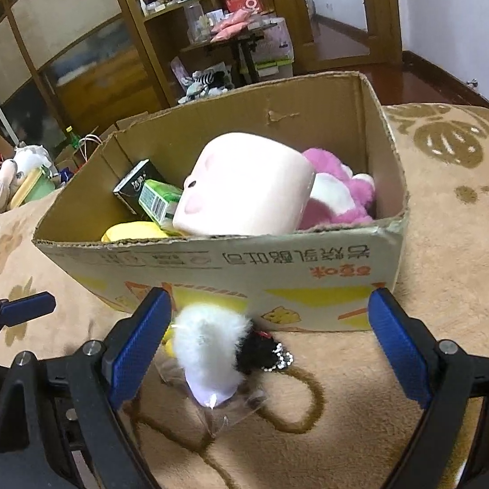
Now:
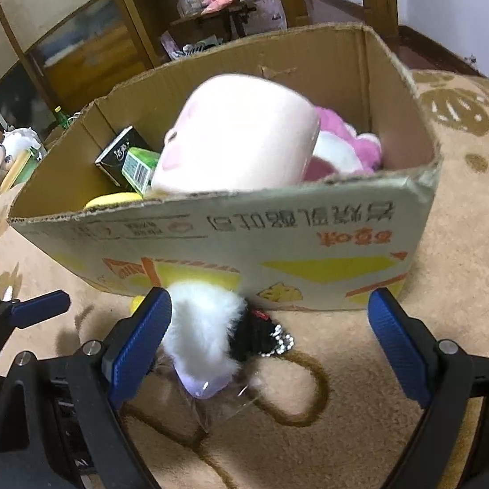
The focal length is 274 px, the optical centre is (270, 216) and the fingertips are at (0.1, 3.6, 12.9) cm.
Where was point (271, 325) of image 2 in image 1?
[273, 343]
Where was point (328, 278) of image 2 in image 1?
[321, 304]
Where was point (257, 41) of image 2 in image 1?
[264, 87]
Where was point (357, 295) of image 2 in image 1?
[348, 318]
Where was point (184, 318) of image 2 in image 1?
[197, 336]
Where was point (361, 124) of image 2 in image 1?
[357, 164]
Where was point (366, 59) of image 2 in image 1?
[363, 103]
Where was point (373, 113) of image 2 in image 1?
[369, 151]
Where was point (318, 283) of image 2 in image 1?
[313, 307]
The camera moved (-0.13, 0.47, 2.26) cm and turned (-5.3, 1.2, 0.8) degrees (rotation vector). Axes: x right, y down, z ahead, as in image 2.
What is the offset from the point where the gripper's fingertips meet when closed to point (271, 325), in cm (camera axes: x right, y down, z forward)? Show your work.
In image 1: (273, 343)
Lens distortion: too large to triangulate
Depth by eye ≈ 14.1 cm
Right of the camera ≈ 0.1 cm
Down from the camera ≈ 5.9 cm
Offset = (right, down, depth) − fingertips = (0.1, 5.9, 14.1) − (0.1, 3.6, 12.9) = (0.0, 2.3, 1.2) cm
Between the fingers? no
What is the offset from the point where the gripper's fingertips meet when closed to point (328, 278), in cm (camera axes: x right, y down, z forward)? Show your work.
In image 1: (321, 304)
Lens distortion: small
Corrected for the turn = (321, 304) rotated by (5.3, -1.2, -0.8) degrees = (315, 276)
Disparity in x = 315 − 328 = -13 px
Pixels from centre = 315 − 270 = 45 px
Depth = (focal length × move right − pixels from centre × move ahead) ÷ disparity = (274 × (-0.13) − 45 × 2.26) ÷ (-13) = (-35.62 − 101.7) ÷ (-13) = -137.32 ÷ (-13) = 10.6 cm
Right of the camera = (x − centre x) × depth ÷ focal length = (328 − 270) × 10.6 ÷ 274 = 2.2 cm
Down from the camera = (y − centre y) × depth ÷ focal length = (278 − 216) × 10.6 ÷ 274 = 2.4 cm
Offset = (right, down, depth) − fingertips = (2.2, 2.4, 10.6) − (0.1, 3.6, 12.9) = (2.1, -1.2, -2.3) cm
Between the fingers? maybe
